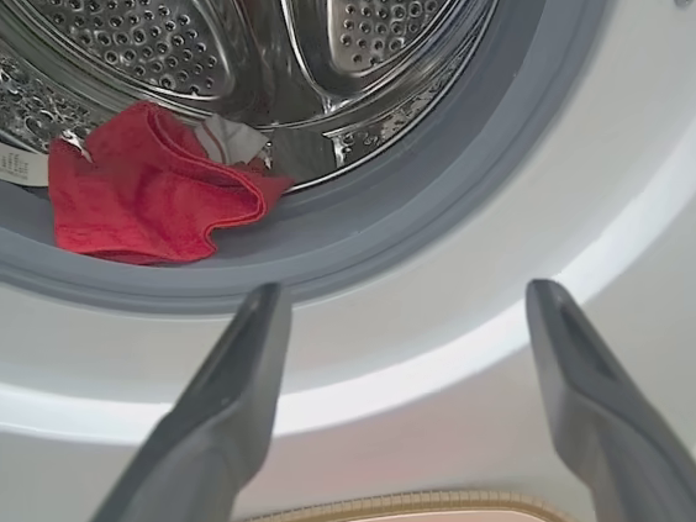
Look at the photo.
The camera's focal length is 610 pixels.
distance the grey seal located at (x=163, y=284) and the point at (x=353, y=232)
roughly 9.4 centimetres
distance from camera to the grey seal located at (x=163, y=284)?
roughly 29.9 centimetres
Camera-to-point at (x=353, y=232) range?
roughly 29.5 centimetres
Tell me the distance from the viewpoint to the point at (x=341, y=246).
roughly 29.8 centimetres
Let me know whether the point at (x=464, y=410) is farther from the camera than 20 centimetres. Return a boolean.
true
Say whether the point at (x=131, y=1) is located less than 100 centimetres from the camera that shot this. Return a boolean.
true
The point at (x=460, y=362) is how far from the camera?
roughly 34.3 centimetres
